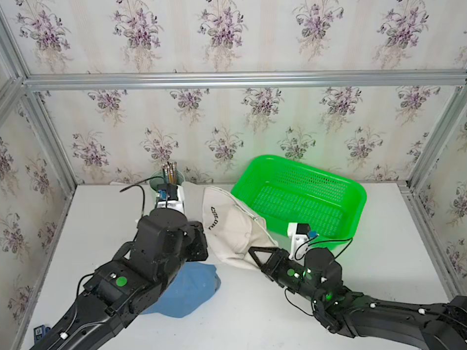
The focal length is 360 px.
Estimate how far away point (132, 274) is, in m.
0.511
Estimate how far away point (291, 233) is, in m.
0.800
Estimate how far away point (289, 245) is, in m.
0.782
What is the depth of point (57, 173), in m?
1.176
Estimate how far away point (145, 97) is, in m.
1.037
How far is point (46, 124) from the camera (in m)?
1.045
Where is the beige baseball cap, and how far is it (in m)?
(232, 229), 0.860 m
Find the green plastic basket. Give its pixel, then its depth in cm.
(331, 208), 115.9 cm
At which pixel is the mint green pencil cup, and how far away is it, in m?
(163, 190), 0.604 m
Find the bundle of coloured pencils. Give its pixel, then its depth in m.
(170, 170), 1.022 m
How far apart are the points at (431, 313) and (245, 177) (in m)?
0.725
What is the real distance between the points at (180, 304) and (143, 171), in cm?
53.2
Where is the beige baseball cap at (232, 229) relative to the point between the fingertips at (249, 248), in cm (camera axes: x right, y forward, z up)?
-4.1, 2.2, 4.4
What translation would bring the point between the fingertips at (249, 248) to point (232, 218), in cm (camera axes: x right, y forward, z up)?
-4.0, 2.6, 7.1
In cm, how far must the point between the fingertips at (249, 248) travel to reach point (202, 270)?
14.4
